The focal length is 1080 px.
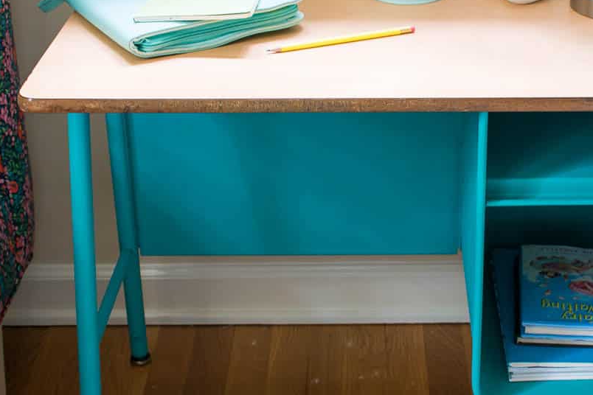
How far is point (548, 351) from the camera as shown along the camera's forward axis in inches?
57.9

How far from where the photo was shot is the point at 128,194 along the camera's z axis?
1700mm

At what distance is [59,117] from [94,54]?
0.48m

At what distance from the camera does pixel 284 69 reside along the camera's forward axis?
1279mm

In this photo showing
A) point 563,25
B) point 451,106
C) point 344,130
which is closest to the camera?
point 451,106

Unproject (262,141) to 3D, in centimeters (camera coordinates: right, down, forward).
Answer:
(-5, -9, 167)

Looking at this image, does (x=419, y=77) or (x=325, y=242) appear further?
(x=325, y=242)

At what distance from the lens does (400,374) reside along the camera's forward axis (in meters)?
1.80

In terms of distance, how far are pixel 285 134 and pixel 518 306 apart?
1.44 feet

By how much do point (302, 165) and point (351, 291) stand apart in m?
0.32

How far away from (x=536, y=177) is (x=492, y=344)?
1.06 feet

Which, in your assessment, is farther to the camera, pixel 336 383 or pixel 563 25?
pixel 336 383

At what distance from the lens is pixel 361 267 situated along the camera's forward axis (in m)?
1.89

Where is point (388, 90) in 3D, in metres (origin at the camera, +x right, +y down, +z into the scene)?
(0.10, -0.12, 1.21)

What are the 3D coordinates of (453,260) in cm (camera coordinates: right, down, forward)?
(27, 11, 187)

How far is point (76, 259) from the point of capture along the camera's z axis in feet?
4.66

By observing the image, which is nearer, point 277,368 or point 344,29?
point 344,29

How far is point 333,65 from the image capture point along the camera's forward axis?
128 cm

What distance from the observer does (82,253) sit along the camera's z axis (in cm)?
142

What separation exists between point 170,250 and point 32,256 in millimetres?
243

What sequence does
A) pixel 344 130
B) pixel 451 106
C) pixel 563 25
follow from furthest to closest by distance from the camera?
pixel 344 130 → pixel 563 25 → pixel 451 106

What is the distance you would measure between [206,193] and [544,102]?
68cm

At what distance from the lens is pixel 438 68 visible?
126cm
